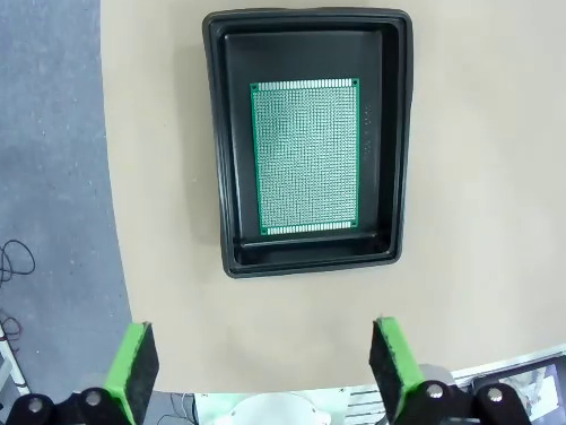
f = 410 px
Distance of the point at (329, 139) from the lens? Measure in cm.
29.8 centimetres
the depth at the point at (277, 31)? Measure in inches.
10.2 inches
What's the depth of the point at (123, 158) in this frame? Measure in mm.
290 millimetres
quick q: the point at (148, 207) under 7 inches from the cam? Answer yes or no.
no
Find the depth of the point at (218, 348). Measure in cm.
37.0 centimetres
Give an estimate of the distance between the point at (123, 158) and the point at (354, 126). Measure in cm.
17.6 centimetres
